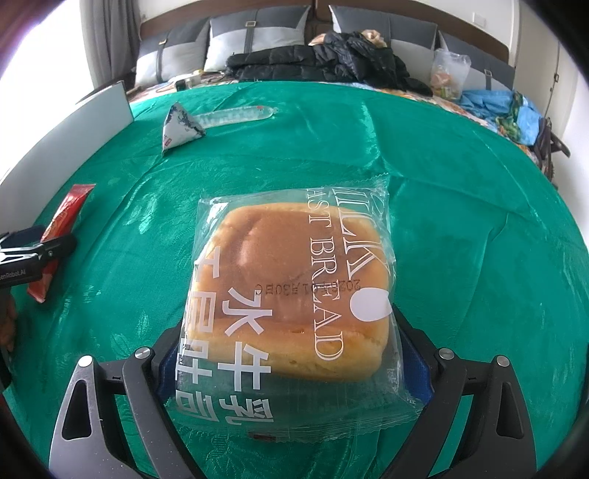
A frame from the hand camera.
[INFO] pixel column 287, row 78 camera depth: 65.1cm
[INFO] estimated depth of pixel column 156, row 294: 11.8cm
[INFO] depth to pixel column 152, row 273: 12.6cm
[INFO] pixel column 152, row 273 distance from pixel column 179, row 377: 8.7cm
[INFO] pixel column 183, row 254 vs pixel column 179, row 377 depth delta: 7.3cm
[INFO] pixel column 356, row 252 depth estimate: 8.2cm
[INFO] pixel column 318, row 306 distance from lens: 7.3cm
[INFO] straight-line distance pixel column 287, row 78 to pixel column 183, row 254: 79.1cm
